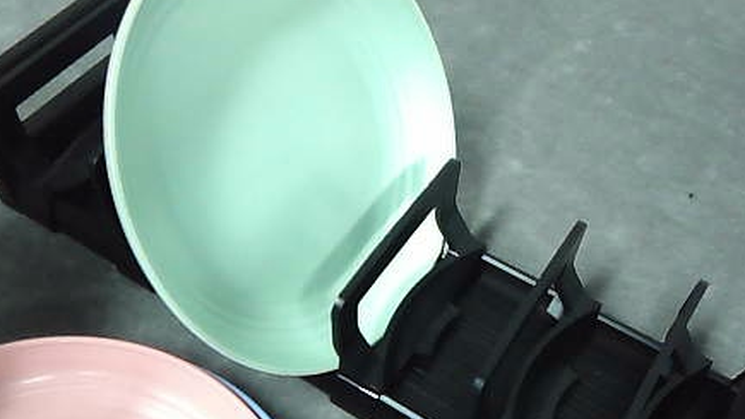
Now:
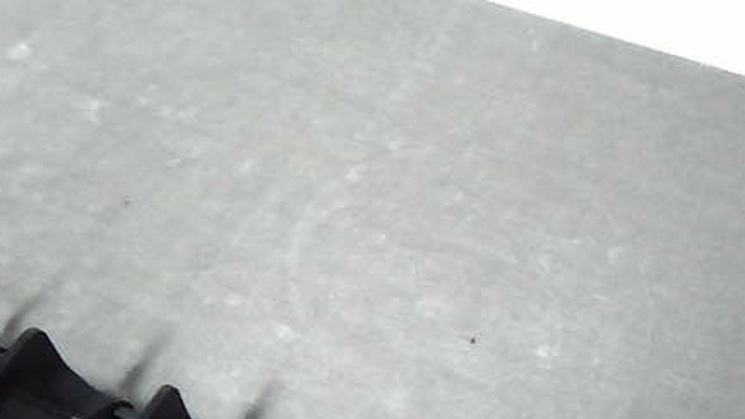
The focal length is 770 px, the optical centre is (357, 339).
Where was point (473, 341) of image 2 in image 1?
[691, 196]
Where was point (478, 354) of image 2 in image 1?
[696, 207]
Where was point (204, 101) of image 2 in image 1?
out of view
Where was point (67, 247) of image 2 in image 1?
hidden
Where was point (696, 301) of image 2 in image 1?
out of view
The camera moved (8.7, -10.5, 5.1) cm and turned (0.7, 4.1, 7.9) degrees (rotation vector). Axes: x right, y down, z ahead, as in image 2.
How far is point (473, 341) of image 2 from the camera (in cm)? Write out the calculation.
Same point in image 1: (691, 196)
Lens distortion: small
With the camera's turn undone = (691, 196) rotated by (-0.7, -4.1, -7.9) degrees = (606, 170)
Parallax in y = 170 − 341 = -171 px
Pixels from centre = 170 − 339 = -169 px
Depth = (focal length × move down − pixels from centre × move ahead) ÷ parallax = (770 × (-10.5) − (-169) × 5.1) ÷ (-171) = (-8085 − (-861.9)) ÷ (-171) = -7223.1 ÷ (-171) = 42.2 cm
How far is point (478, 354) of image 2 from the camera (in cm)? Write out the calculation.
Same point in image 1: (696, 207)
Lens distortion: small
With the camera's turn undone = (696, 207) rotated by (-0.7, -4.1, -7.9) degrees = (612, 180)
Parallax in y = 180 − 354 = -174 px
Pixels from centre = 180 − 339 = -159 px
Depth = (focal length × move down − pixels from centre × move ahead) ÷ parallax = (770 × (-10.5) − (-159) × 5.1) ÷ (-174) = (-8085 − (-810.9)) ÷ (-174) = -7274.1 ÷ (-174) = 41.8 cm
